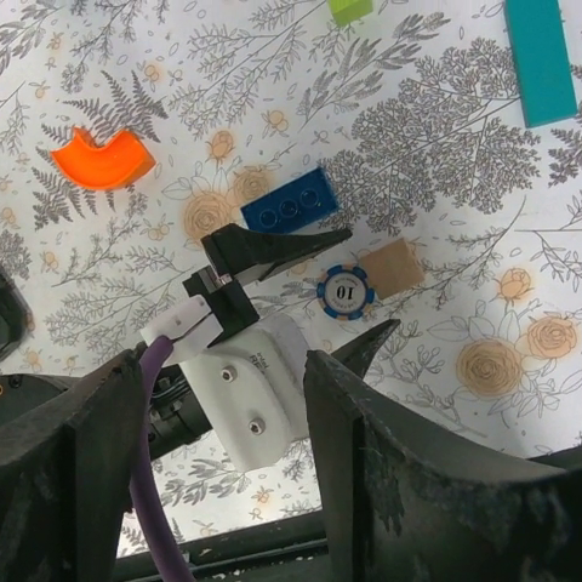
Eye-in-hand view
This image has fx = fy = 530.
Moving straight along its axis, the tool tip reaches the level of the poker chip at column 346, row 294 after 15.5 cm.
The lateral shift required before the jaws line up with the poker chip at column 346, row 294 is 8.6 cm to the right.
